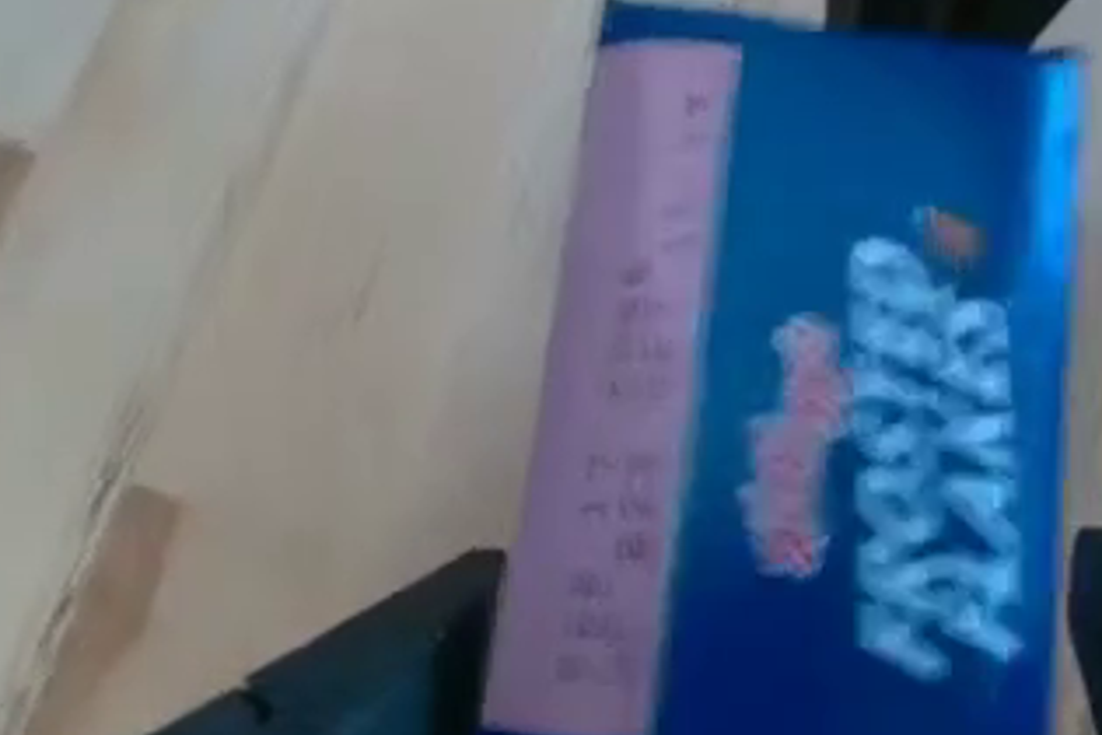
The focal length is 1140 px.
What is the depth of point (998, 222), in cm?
9.0
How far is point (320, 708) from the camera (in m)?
0.069
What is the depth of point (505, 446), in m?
0.210
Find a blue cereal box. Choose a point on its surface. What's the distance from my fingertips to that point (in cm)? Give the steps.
Where the fingertips would meet: at (799, 576), depth ≈ 10.9 cm
Blue cereal box: at (767, 684), depth ≈ 8.1 cm
Forward = object depth − fingertip depth = 8.1 − 10.9 = -2.8 cm
Right of the fingertips ≈ -0.5 cm
Down from the fingertips ≈ 0.3 cm
Straight-line distance = √(forward² + right² + down²) = √((-2.8)² + (-0.5)² + 0.3²) = 2.9 cm
